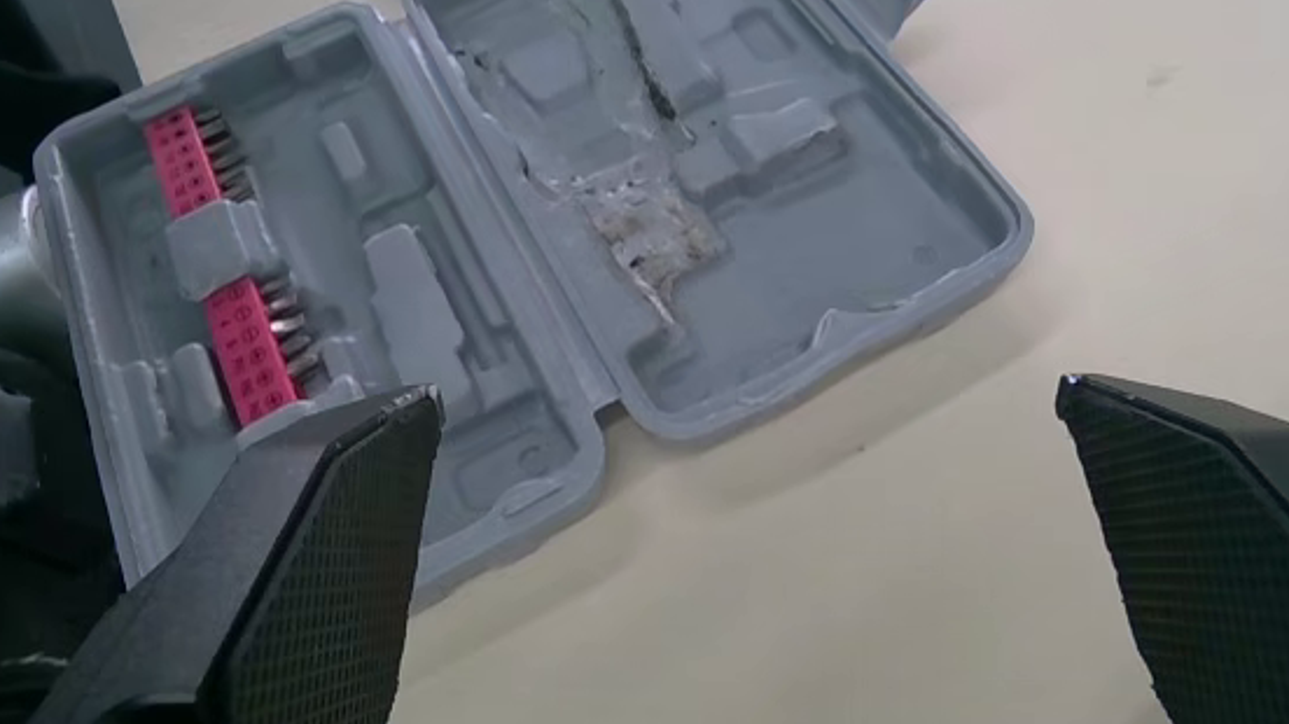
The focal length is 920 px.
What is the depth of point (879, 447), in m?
0.241
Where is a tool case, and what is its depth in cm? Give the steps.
Pixel: (638, 169)
Edge pixels: (95, 429), (901, 70)
Span in pixels = √((901 - 95)² + (429 - 70)²) = 882 px
Real span ≈ 24.7 cm
Depth = focal length · real span / span in pixels = 920 · 24.7 / 882 = 25.8 cm
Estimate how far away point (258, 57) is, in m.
0.302
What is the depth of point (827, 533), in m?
0.232
